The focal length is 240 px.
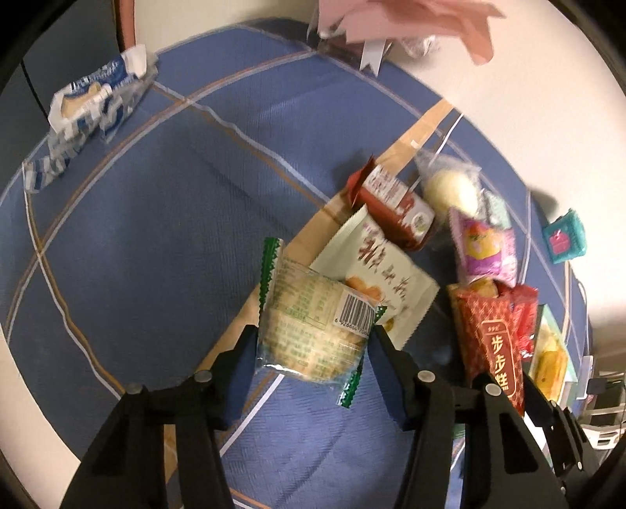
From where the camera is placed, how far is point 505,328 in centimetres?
15.4

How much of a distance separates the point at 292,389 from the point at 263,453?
0.052 metres

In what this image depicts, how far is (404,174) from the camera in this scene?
21.2 centimetres

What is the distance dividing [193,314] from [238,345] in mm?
64

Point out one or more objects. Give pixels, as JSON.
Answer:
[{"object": "clear green-edged wrapper", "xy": [309, 325]}, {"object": "blue-white wrapper", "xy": [90, 102]}]

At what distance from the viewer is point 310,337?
10.2 centimetres

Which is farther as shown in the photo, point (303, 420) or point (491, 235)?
point (491, 235)

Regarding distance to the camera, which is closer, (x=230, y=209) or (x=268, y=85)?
(x=230, y=209)

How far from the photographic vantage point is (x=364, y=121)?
0.222 metres

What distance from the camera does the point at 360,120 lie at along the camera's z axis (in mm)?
221

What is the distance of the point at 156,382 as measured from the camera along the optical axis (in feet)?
0.389

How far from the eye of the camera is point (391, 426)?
0.145 m

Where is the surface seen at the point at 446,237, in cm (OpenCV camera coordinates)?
(11.9, -2.9, 18.8)

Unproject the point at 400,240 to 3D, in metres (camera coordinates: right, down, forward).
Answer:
(0.066, -0.021, 0.169)

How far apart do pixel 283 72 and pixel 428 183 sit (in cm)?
22.0

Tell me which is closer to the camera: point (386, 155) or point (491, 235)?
point (491, 235)

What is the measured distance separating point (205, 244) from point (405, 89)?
14.47 inches

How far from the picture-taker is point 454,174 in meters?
0.178
